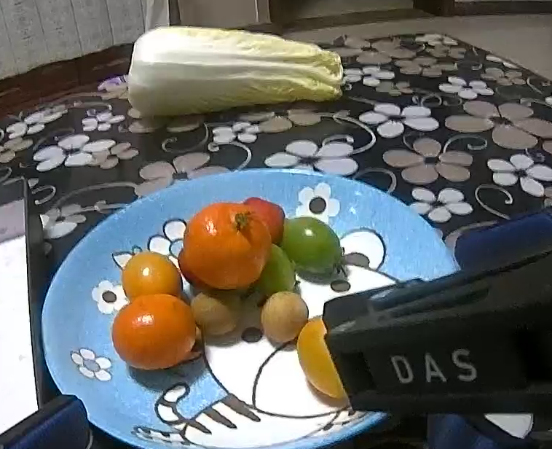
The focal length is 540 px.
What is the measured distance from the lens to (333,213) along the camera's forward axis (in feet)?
1.084

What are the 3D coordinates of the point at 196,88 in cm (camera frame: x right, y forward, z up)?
(-7.1, 48.7, 12.5)

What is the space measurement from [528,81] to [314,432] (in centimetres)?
51.5

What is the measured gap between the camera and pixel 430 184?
0.391 metres

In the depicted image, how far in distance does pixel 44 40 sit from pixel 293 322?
1.710 meters

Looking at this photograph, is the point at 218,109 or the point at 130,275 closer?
the point at 130,275

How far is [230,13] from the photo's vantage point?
2225 mm

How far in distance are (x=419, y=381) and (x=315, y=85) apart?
43.5 cm

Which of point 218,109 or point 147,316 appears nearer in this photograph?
point 147,316

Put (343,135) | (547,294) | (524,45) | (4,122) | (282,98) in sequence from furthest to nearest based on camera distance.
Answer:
(524,45) → (4,122) → (282,98) → (343,135) → (547,294)

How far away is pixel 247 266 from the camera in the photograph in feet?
0.835

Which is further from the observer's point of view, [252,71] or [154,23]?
[154,23]

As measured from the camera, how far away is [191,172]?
0.427 m

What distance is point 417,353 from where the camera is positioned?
0.324ft

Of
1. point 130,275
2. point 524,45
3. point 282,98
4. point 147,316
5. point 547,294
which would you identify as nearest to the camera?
point 547,294

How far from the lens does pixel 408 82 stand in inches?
22.22

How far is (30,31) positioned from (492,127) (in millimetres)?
1604

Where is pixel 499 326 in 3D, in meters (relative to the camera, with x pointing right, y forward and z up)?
(0.037, 0.083, -0.016)

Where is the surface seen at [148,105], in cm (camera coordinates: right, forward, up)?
(-11.8, 49.4, 11.3)

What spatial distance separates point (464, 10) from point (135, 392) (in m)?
2.917

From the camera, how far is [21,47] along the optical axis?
160.7 centimetres

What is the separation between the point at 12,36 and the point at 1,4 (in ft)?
0.397

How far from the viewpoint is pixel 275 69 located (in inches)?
19.46
